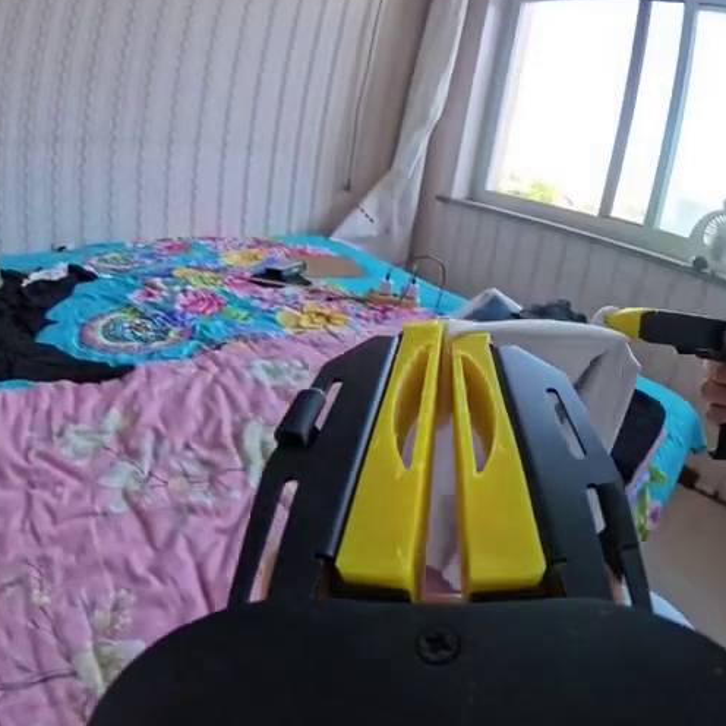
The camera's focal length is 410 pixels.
How much more depth does the point at <663, 551> have than the point at <270, 404>, in meters?
Answer:
0.44
what is distance of the point at <379, 32> to the camera
(Unit: meters)
Answer:
2.30
Not the pixel distance, the real one: how far is the point at <483, 208> from the point at <296, 261>, in meters?
Answer:
1.26
Give me the direct distance from the point at <663, 551> to the point at <713, 593>. (Unit: meters)
Answer:
0.31
Estimate depth: the point at <296, 261>. (Unit: meters)
Answer:
2.11
camera to the point at <483, 208> distance pls
(Unit: meters)
Answer:
2.45
